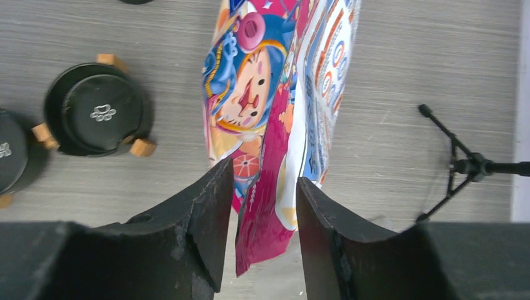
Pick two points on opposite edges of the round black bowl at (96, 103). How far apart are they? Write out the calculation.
Real span ≈ 13.4 cm
Edge pixels: (45, 119), (147, 99)
Span in the image = √((147 - 45)² + (119 - 99)²) = 104 px
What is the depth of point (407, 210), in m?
0.444
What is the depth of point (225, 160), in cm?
15.6
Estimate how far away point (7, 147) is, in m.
0.375
